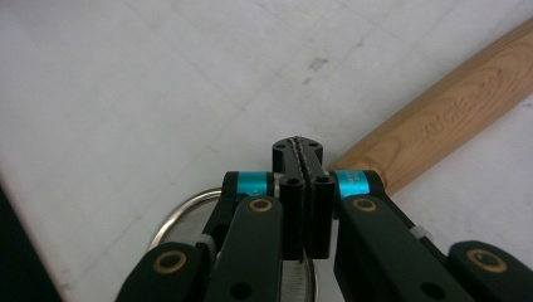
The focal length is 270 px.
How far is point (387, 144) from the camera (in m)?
0.088
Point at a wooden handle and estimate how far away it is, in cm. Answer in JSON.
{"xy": [453, 116], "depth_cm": 10.1}
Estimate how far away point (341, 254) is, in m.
0.071
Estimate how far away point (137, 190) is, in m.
0.134
